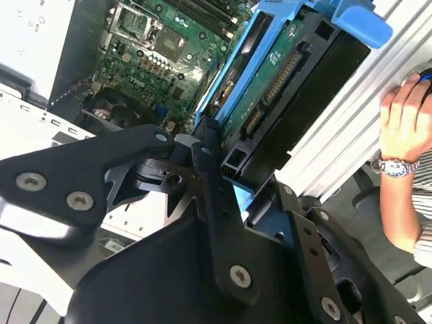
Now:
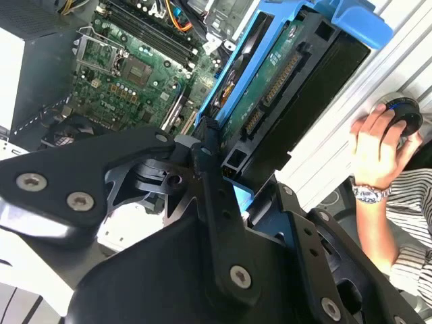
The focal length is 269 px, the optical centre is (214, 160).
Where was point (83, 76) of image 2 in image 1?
[114, 50]
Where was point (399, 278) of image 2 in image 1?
[423, 254]
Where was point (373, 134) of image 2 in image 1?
[410, 103]
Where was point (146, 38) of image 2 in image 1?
[183, 7]
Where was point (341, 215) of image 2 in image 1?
[360, 196]
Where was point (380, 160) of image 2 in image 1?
[415, 130]
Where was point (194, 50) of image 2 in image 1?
[233, 19]
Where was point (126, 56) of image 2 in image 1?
[160, 27]
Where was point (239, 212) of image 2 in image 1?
on the gripper
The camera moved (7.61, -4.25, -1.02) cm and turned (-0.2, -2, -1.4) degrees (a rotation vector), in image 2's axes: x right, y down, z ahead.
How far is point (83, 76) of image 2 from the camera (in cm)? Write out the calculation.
In image 1: (114, 50)
Lens distortion: small
With the camera's turn undone = (114, 50) rotated by (0.2, 2, 1.4) degrees = (127, 48)
Shift in x = 127 - 83 = 44 px
Pixels from centre = 127 - 214 = -87 px
Depth = (focal length * move right - pixels from centre * move ahead) / shift = (269 * 7.61 - (-87) * (-1.02)) / 44 = (2047.09 - 88.74) / 44 = 1958.35 / 44 = 44.5 cm
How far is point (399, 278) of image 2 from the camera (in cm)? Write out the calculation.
In image 1: (423, 254)
Lens distortion: small
With the camera's turn undone = (423, 254) rotated by (0.2, 2, 1.4) degrees = (436, 261)
Shift in x = 436 - 399 = 37 px
Pixels from centre = 436 - 214 = 222 px
Depth = (focal length * move right - pixels from centre * move ahead) / shift = (269 * 7.61 - 222 * (-1.02)) / 37 = (2047.09 - (-226.44)) / 37 = 2273.53 / 37 = 61.4 cm
